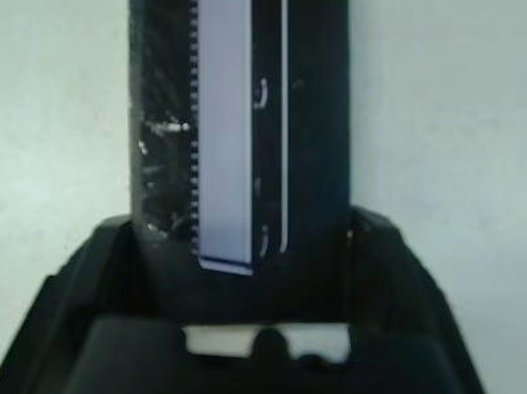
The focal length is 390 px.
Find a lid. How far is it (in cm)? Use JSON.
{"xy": [236, 97], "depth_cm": 9.7}
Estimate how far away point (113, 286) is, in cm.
8.8
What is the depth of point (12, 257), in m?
0.114
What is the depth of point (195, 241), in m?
0.098
